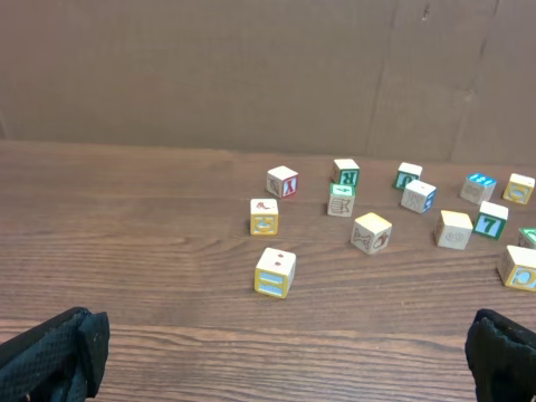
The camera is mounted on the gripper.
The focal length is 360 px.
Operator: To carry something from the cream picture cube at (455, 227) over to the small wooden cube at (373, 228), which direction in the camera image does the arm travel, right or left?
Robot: left
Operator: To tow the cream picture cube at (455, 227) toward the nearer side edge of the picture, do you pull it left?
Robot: no
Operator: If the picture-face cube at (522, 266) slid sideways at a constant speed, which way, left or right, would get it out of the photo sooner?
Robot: right
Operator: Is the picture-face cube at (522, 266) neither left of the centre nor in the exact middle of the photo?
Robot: yes
